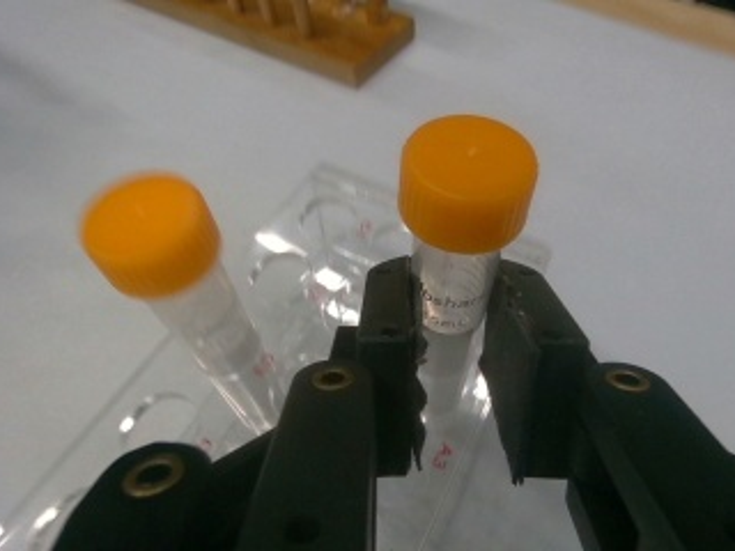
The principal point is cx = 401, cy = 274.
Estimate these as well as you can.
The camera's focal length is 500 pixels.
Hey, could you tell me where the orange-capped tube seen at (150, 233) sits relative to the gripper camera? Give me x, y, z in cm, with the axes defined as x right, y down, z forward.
-4.1, -0.7, 8.2
